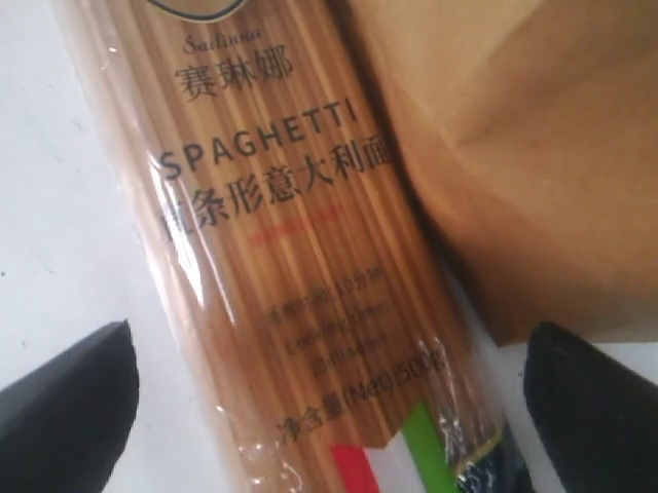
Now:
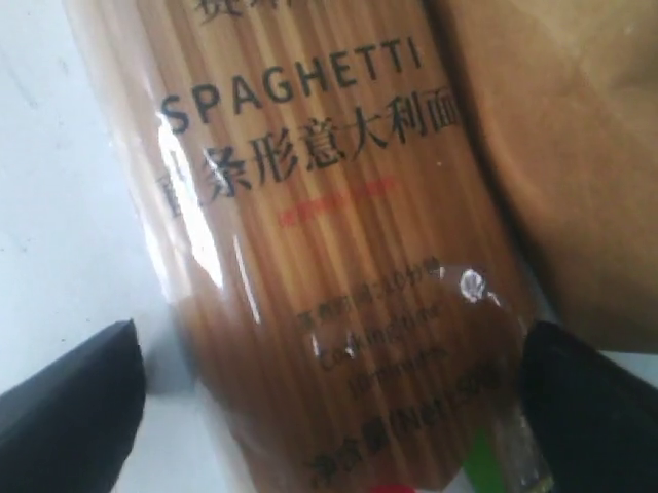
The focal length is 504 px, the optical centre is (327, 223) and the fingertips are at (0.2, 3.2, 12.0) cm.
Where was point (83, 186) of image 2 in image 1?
[96, 220]
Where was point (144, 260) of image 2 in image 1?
[145, 277]
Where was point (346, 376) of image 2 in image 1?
[308, 359]
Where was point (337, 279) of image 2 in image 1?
[297, 285]
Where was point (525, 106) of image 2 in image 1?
[423, 153]
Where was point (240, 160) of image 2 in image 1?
[219, 198]
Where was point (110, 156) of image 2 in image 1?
[118, 197]
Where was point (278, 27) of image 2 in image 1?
[247, 102]
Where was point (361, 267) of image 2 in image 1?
[316, 276]
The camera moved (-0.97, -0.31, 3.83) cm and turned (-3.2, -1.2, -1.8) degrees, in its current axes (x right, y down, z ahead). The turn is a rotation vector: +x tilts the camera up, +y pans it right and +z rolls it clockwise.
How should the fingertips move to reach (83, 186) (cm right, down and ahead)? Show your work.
Match in image 1: (96, 220)
Lens distortion: small
Without the rotation = (96, 220) rotated by (3.2, 1.2, 1.8) degrees = (109, 185)
Parallax in x = 109 - 83 = 26 px
Pixels from centre = 109 - 327 = -218 px
Depth = (focal length × move right - pixels from centre × move ahead) / parallax = (504 × (-0.97) - (-218) × 3.83) / 26 = (-488.88 - (-834.94)) / 26 = 346.06 / 26 = 13.3 cm
Right of the camera = (x - centre x) × depth / focal length = (83 - 327) × 13.3 / 504 = -6.4 cm
Down from the camera = (y - centre y) × depth / focal length = (186 - 223) × 13.3 / 504 = -1.0 cm
From the fingertips = (right, down, depth) - fingertips = (-6.4, -1.0, 13.3) - (0.2, 3.2, 12.0) = (-6.6, -4.2, 1.3) cm
Between the fingers? no
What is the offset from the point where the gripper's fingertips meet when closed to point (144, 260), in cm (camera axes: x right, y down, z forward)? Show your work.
Match in image 1: (145, 277)
Lens distortion: small
Without the rotation = (145, 277) rotated by (3.2, 1.2, 1.8) degrees = (156, 243)
Parallax in y = 243 - 260 = -17 px
Pixels from centre = 243 - 223 = 20 px
Depth = (focal length × move down - pixels from centre × move ahead) / parallax = (504 × (-0.31) - 20 × 3.83) / (-17) = (-156.24 - 76.6) / (-17) = -232.84 / (-17) = 13.7 cm
Right of the camera = (x - centre x) × depth / focal length = (144 - 327) × 13.7 / 504 = -5.0 cm
Down from the camera = (y - centre y) × depth / focal length = (260 - 223) × 13.7 / 504 = 1.0 cm
From the fingertips = (right, down, depth) - fingertips = (-5.0, 1.0, 13.7) - (0.2, 3.2, 12.0) = (-5.2, -2.2, 1.7) cm
Between the fingers? no
